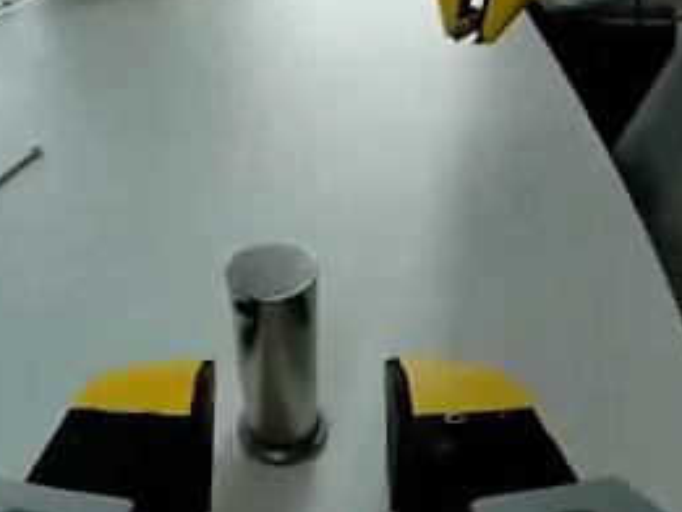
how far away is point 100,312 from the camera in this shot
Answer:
In this image, the depth of point 100,312 is roughly 191 millimetres.
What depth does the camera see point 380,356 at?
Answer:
The distance between the lens and point 380,356 is 184 millimetres.
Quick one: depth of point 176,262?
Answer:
The distance between the lens and point 176,262 is 216 millimetres.
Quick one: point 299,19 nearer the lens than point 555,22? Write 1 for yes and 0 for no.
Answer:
1
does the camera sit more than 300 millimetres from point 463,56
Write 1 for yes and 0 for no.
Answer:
1
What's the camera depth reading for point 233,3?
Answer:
Along the camera's viewing axis, point 233,3 is 569 millimetres out.
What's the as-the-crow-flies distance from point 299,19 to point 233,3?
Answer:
Point 299,19 and point 233,3 sit about 109 millimetres from each other.
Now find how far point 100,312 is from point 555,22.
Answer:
Taking depth into account, point 555,22 and point 100,312 are 679 millimetres apart.
